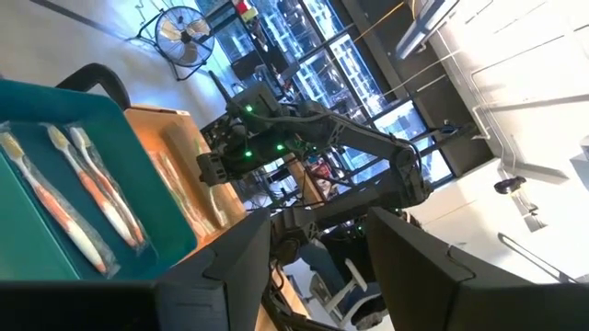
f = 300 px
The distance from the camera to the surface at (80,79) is 501 mm.
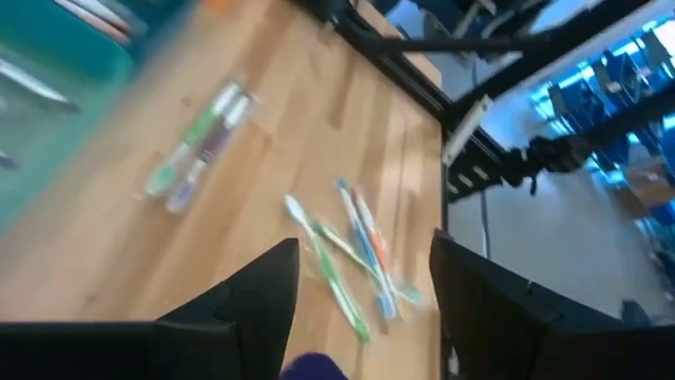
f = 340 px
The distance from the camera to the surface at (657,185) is 4285 mm.
